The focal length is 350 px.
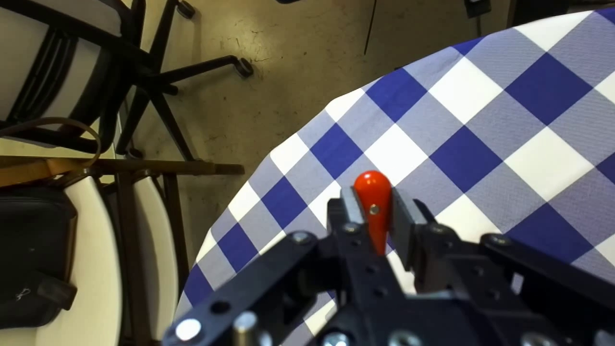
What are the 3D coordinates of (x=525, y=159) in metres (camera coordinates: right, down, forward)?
(0.178, -0.010, 0.288)

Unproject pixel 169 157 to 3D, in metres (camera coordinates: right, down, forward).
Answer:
(-0.601, -0.065, 1.541)

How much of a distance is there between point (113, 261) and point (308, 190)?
2.040 feet

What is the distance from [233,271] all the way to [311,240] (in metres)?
0.324

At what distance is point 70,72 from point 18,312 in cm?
62.8

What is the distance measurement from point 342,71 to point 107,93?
73.5 cm

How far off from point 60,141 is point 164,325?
1.861 ft

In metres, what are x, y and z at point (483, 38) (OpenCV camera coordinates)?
(0.153, -0.117, 0.306)

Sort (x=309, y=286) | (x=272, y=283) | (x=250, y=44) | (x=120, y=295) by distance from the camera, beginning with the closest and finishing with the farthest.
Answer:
1. (x=272, y=283)
2. (x=309, y=286)
3. (x=120, y=295)
4. (x=250, y=44)

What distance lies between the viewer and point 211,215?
1.403 m

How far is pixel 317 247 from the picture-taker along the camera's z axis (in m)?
0.122

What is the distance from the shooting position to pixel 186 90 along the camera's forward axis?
1.488 meters

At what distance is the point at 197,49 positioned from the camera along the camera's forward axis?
1466mm

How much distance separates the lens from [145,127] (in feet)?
5.343

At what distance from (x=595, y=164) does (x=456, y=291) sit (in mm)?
252

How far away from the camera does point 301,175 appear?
38.0 centimetres

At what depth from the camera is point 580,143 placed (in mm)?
272

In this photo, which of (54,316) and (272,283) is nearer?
(272,283)

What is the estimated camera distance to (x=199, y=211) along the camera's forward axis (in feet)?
4.692

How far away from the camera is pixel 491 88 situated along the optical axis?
11.85 inches

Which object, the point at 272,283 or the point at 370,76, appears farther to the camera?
the point at 370,76

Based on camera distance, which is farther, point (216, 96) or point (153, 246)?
point (216, 96)

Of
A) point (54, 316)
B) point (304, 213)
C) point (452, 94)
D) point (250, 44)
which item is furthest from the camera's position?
point (250, 44)
